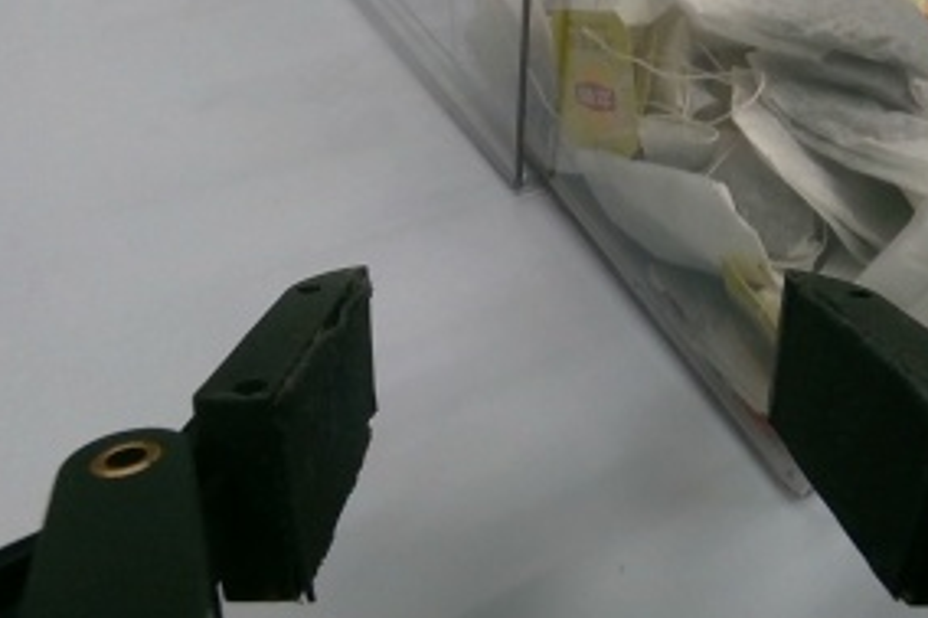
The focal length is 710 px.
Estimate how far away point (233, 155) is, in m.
0.213
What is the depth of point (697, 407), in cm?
16.2
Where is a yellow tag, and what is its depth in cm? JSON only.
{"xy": [596, 40], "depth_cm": 15.4}
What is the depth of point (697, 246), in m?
0.146
